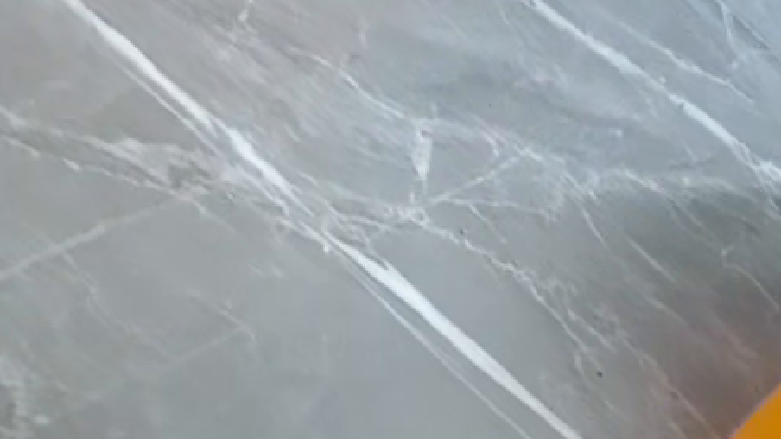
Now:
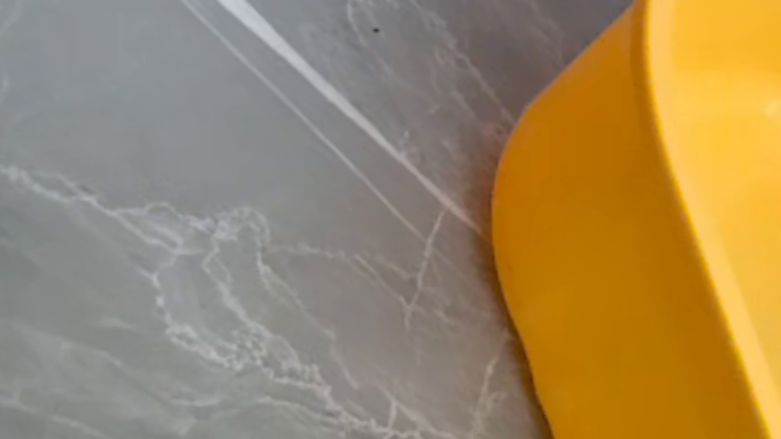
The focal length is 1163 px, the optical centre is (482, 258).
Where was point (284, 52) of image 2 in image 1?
[527, 400]
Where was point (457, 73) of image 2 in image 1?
[671, 405]
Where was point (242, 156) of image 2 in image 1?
out of view
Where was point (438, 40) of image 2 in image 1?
[653, 378]
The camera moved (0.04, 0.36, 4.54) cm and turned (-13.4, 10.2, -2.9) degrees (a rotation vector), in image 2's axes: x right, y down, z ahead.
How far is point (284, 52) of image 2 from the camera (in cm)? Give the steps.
In image 1: (527, 400)
Lens distortion: small, but non-square pixels can throw off triangulation
Depth by eye ≈ 22.7 cm
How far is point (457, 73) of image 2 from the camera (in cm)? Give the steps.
In image 1: (671, 405)
Lens distortion: small, but non-square pixels can throw off triangulation
Depth by eye ≈ 25.3 cm
